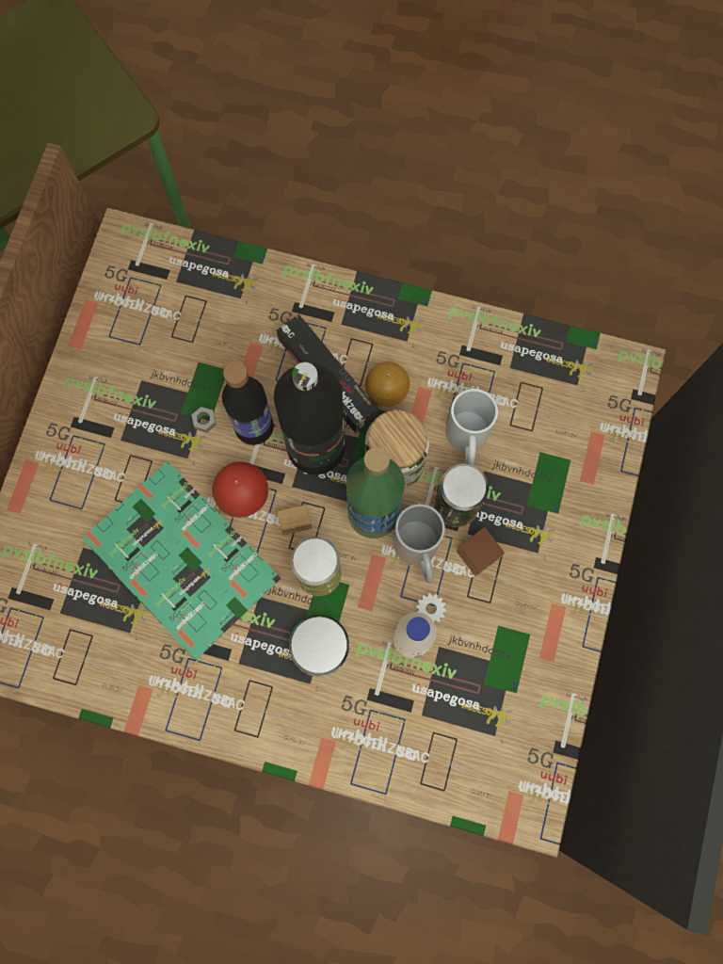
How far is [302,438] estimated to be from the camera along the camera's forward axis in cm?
128.1

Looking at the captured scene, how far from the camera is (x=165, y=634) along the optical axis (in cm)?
140.5

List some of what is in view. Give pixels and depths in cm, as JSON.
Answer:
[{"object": "cube", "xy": [480, 552], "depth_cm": 138.8}, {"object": "mug", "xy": [419, 536], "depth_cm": 143.6}]

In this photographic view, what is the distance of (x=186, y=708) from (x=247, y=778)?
2.737 ft

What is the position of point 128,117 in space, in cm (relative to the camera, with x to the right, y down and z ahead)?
(-48.2, -75.4, 202.3)

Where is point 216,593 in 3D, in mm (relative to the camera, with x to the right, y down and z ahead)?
(-208, 161, 1409)

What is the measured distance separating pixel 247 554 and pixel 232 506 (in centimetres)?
8.1

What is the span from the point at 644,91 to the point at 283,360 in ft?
5.252

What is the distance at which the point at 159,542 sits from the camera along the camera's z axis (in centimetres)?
142.7

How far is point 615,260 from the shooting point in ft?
8.035

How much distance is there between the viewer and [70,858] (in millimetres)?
2105

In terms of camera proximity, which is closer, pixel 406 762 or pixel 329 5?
pixel 406 762

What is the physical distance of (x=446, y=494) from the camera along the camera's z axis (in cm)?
133.0

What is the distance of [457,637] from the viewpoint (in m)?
1.404

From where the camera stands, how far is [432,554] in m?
1.378

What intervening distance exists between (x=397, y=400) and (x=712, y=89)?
168.1cm

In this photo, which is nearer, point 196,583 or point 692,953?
point 196,583

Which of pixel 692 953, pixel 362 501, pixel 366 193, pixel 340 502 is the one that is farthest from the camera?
pixel 366 193
